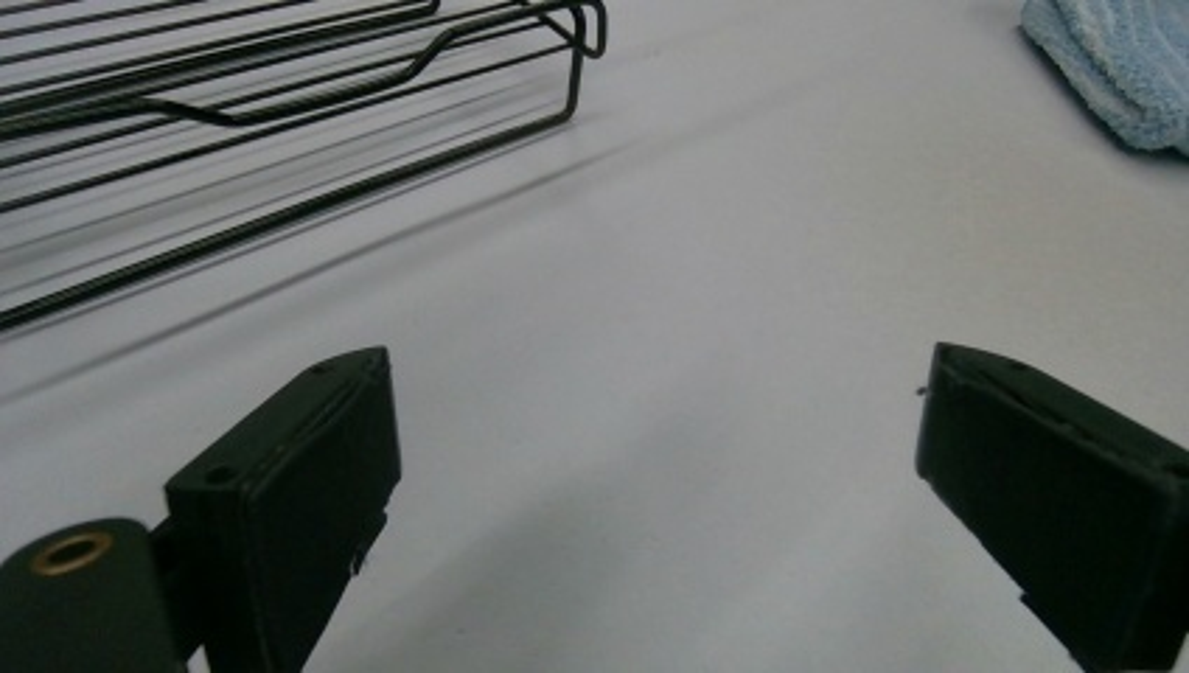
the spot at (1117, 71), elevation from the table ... 1.7 cm
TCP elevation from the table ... 4.7 cm
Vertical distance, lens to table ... 13.7 cm
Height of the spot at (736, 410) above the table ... 0.0 cm
